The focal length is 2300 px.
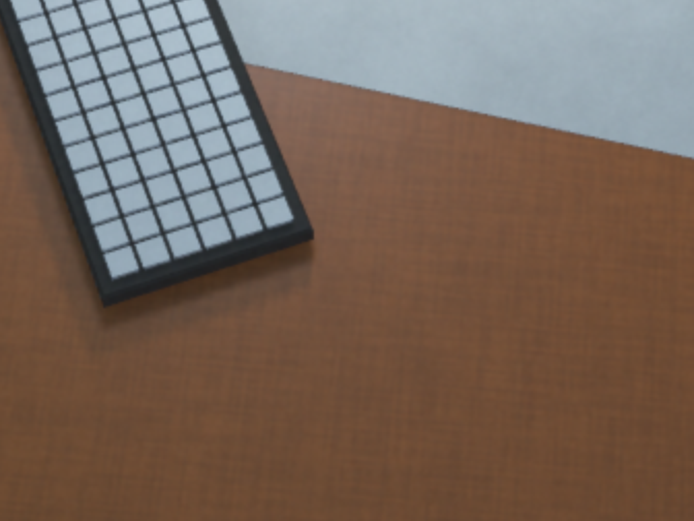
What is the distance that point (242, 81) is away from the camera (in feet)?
4.586

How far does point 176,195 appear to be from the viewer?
1.357 meters

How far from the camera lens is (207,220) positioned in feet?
4.440

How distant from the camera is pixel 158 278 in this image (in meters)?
1.336

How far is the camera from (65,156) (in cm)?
137.3

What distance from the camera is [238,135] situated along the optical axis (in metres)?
1.377

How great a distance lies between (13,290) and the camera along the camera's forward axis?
1.347 metres
